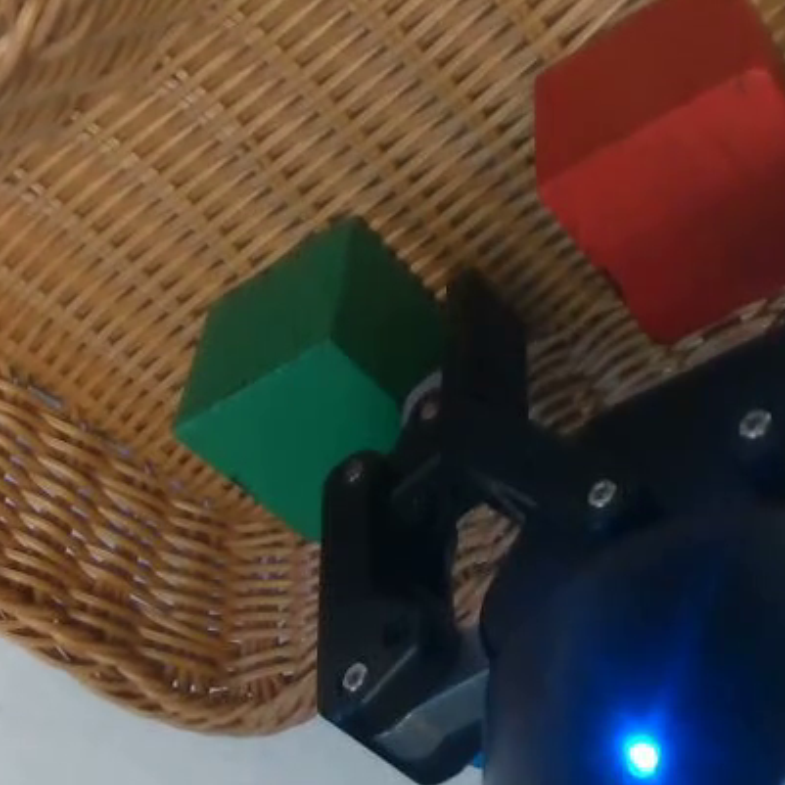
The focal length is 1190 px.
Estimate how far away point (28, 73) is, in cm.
23.9
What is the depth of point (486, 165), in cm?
29.6
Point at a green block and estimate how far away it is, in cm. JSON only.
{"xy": [310, 370], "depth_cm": 26.5}
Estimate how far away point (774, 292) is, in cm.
25.5
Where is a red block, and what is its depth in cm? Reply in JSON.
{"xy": [692, 149], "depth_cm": 23.2}
